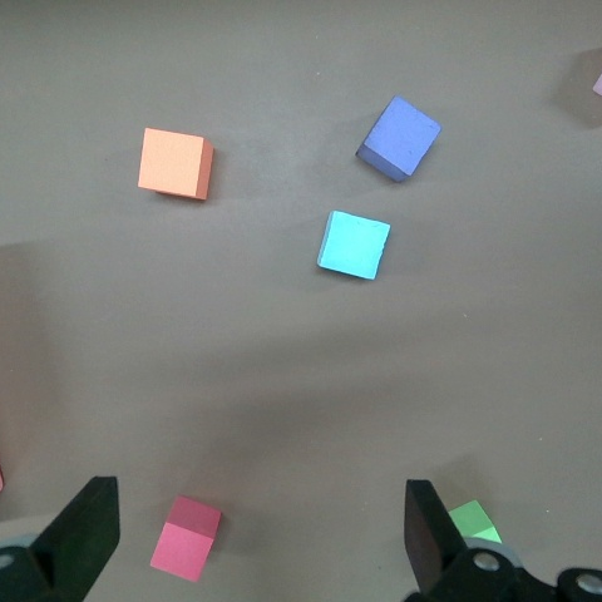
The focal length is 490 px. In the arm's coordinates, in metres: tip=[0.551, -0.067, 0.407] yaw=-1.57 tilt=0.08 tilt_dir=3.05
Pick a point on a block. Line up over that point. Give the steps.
Block: pixel (404, 132)
Going straight down, the gripper lands at: (288, 302)
Error right in the image: about 0.120 m
Error up in the image: about 0.180 m
Image right, in the arm's axes = (cos(yaw), sin(yaw)) = (cos(-1.57), sin(-1.57)) = (0.001, -1.000)
Image up, in the arm's axes = (-sin(yaw), cos(yaw)) = (1.000, 0.001)
Move = error right * image right + error up * image up = 0.120 * (0.001, -1.000) + 0.180 * (1.000, 0.001) = (0.180, -0.120) m
Goal = tip + move = (0.551, -0.067) + (0.180, -0.120) = (0.731, -0.187) m
Length of the move = sqrt(0.180^2 + (-0.120)^2) = 0.216 m
Lined up before the move (within 0.02 m)? 0.216 >= 0.02, so no
